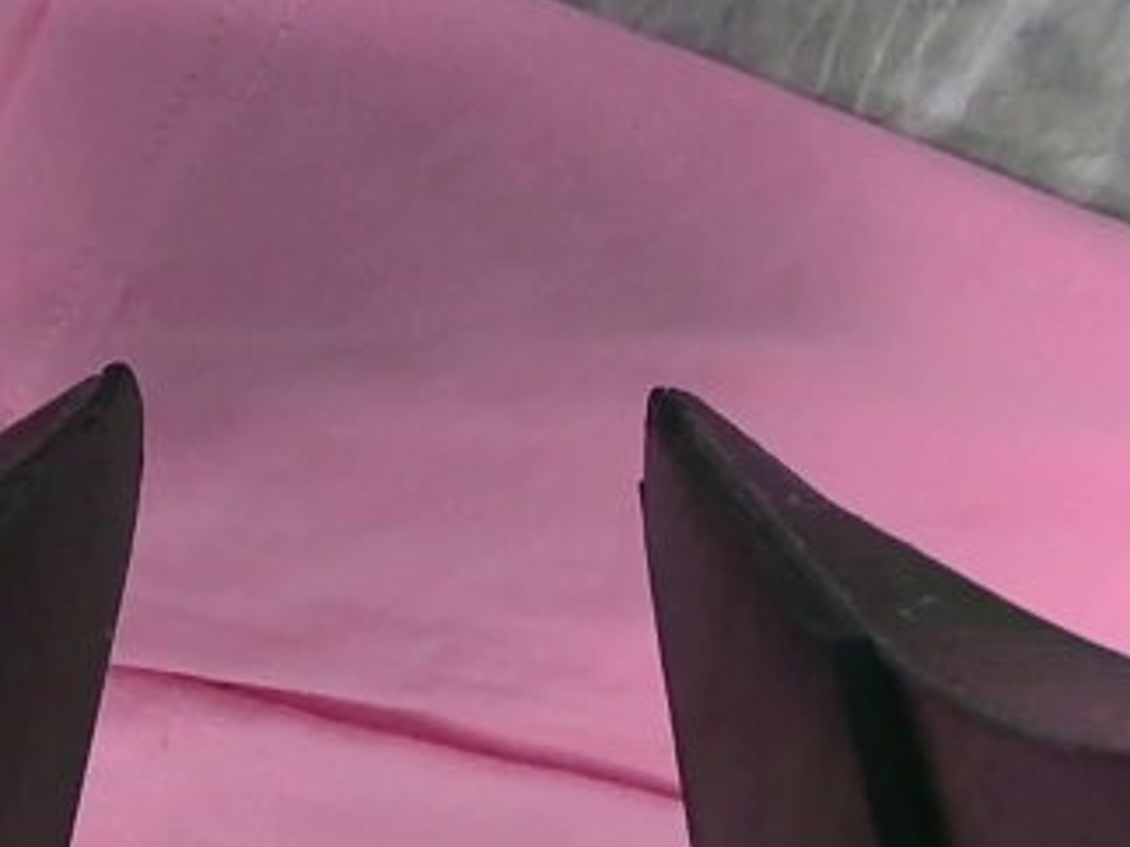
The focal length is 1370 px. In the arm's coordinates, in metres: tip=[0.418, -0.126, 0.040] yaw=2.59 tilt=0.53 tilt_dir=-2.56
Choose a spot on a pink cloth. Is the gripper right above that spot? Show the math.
Pink cloth: pixel (397, 222)
Where the gripper would land: (348, 311)
Error right in the image ~ 0.007 m
Error up in the image ~ 0.012 m
Image right, in the arm's axes = (cos(yaw), sin(yaw)) = (cos(2.59), sin(2.59)) = (-0.852, 0.524)
Image up, in the arm's axes = (-sin(yaw), cos(yaw)) = (-0.524, -0.852)
Move = error right * image right + error up * image up = 0.007 * (-0.852, 0.524) + 0.012 * (-0.524, -0.852) = (-0.012, -0.007) m
Goal = tip + move = (0.418, -0.126) + (-0.012, -0.007) = (0.406, -0.133) m
Distance to move = sqrt((-0.012)**2 + (-0.007)**2) = 0.014 m
Lined up (within 0.02 m)? 0.014 < 0.02, so yes
